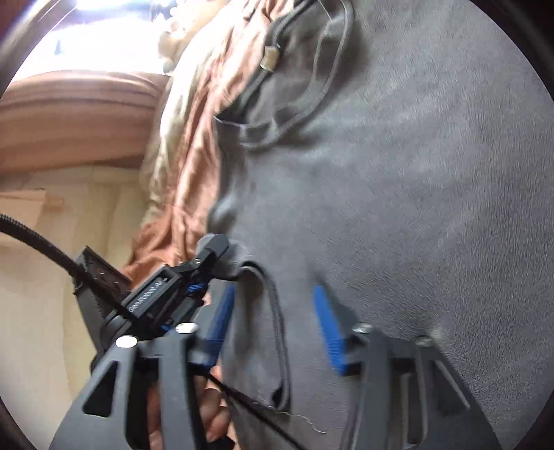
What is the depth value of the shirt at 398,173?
10.5 cm.
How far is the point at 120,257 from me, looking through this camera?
92.4 cm.
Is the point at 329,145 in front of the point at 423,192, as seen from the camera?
Nope.
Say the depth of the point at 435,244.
9.2 cm.
